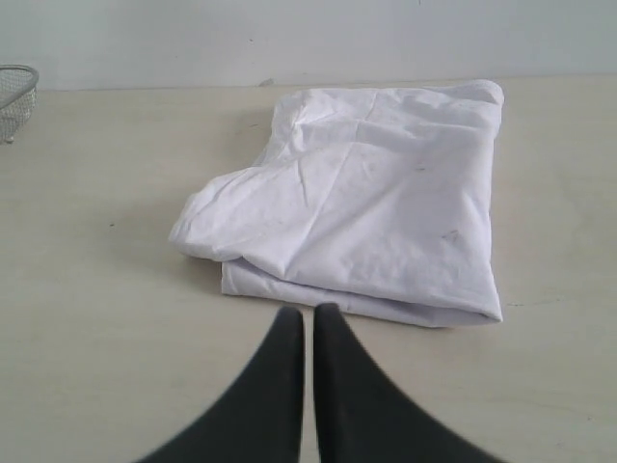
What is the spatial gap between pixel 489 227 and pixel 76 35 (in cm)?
63.9

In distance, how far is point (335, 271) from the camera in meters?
0.343

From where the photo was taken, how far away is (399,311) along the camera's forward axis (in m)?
0.326

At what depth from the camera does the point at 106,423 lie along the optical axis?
29.4cm

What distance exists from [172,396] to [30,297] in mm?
168

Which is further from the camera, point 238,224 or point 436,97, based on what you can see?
point 436,97

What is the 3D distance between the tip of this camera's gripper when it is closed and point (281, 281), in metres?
0.234

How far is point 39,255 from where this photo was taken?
42.8 cm

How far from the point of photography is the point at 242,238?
1.230 ft

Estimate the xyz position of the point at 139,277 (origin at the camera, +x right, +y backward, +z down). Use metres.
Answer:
(-0.138, -0.392, 0.055)

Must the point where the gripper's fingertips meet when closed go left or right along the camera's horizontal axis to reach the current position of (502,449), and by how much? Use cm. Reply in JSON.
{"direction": "right", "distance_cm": 10.3}

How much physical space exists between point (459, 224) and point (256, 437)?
297 mm

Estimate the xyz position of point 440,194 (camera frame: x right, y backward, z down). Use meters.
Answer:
(0.104, -0.372, -0.013)

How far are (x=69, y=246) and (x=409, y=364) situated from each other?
1.036 ft

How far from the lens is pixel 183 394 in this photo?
0.304m

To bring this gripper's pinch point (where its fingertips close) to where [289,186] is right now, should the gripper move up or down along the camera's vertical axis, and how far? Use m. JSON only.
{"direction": "up", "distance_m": 0.055}

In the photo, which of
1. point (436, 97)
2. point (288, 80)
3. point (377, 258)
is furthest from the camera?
point (288, 80)

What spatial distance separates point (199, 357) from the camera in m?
0.324

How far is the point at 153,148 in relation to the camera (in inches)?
22.57

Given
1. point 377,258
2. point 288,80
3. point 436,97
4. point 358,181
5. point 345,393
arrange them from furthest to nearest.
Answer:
point 288,80, point 436,97, point 358,181, point 377,258, point 345,393

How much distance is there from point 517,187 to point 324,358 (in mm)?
396

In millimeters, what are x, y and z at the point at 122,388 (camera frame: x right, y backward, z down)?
(-120, -312, 115)

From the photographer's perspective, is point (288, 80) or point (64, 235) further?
point (288, 80)

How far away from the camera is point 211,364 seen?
31.9 cm

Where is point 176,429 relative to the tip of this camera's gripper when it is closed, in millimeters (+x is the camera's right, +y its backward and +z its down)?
(-79, -166, 97)

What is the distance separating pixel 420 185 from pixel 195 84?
443mm

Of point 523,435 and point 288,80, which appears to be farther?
point 288,80
